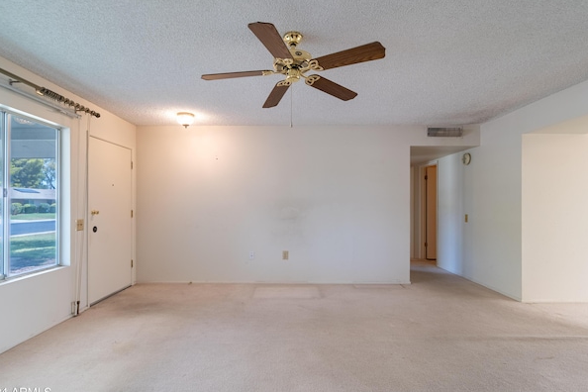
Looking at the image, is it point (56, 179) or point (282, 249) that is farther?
point (282, 249)

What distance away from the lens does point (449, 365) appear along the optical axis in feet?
6.56

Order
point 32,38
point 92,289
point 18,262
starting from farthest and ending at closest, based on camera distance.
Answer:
point 92,289 → point 18,262 → point 32,38

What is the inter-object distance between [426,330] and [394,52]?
8.24ft

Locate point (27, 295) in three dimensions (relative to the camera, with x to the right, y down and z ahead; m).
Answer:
(-2.37, 0.88, 2.41)

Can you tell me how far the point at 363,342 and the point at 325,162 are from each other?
2.61 meters

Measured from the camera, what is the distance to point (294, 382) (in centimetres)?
181

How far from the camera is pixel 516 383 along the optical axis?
181 centimetres

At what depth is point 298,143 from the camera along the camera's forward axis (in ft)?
13.9

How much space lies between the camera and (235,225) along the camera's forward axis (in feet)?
13.8

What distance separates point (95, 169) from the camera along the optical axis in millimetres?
3318

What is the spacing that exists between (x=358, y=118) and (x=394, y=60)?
157 cm

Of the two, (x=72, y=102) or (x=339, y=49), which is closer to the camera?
(x=339, y=49)

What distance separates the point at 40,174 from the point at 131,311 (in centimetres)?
169

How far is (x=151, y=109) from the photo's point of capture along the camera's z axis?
3.46m

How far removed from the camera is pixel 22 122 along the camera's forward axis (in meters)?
2.53

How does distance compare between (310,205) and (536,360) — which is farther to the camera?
(310,205)

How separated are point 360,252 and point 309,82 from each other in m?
2.91

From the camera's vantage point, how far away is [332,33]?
74.0 inches

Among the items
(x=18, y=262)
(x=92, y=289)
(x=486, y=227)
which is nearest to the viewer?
(x=18, y=262)

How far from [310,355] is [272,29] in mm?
2265

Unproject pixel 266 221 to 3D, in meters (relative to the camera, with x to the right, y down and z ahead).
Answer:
(-0.42, 0.40, 4.22)

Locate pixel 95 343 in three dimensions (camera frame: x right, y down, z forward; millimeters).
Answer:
(-1721, 1278, 2347)
